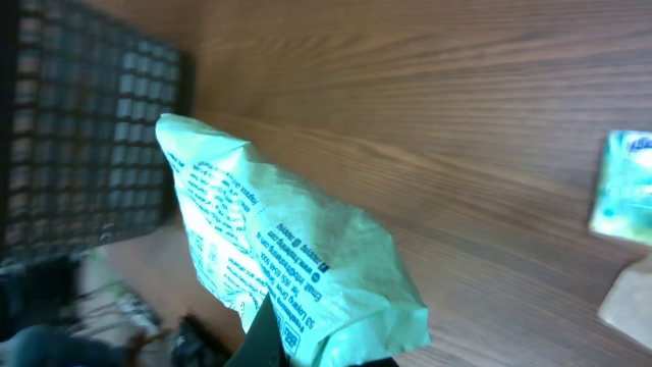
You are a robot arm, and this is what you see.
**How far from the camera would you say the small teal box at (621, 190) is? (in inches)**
9.0 in or so.

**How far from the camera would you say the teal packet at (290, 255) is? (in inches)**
2.8 in or so.

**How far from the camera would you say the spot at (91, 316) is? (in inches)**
122.6 in or so.

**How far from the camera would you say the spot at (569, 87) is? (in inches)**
10.5 in or so.

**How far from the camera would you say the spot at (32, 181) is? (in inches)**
16.7 in or so.

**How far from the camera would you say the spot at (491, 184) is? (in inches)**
11.8 in or so.

